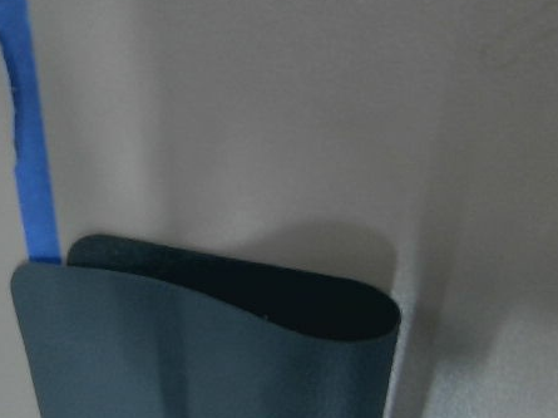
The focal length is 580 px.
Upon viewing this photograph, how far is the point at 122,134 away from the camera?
0.140 metres

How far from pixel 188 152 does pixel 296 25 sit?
0.038 meters

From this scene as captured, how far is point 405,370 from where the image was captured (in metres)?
0.156

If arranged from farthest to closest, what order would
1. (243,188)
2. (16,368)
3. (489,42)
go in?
(16,368), (243,188), (489,42)

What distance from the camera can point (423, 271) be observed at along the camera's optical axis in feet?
0.469

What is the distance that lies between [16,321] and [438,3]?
0.469 feet

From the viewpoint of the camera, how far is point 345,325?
5.85 inches

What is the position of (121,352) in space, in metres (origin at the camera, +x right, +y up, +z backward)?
(-0.045, -0.040, -0.159)

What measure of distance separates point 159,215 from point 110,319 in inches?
1.33

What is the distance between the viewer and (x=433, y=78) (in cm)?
12.4

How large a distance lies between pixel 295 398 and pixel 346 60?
0.268 ft

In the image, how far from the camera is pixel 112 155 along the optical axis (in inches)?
5.60

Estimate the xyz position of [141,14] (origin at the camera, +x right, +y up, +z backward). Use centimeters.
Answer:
(-3.0, 4.3, -12.7)

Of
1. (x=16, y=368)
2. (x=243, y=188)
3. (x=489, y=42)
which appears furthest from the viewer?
(x=16, y=368)

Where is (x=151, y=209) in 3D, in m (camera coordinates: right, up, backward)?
(-0.033, 0.000, -0.147)

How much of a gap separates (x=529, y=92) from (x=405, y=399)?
3.40 inches

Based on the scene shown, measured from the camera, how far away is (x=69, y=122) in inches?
5.53

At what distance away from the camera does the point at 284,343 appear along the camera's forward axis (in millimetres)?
140

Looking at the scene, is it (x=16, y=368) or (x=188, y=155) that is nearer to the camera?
(x=188, y=155)

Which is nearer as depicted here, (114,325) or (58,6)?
(58,6)

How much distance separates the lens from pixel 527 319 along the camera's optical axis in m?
0.144

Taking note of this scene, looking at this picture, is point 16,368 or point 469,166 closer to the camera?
point 469,166

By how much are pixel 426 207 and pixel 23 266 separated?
0.109 metres
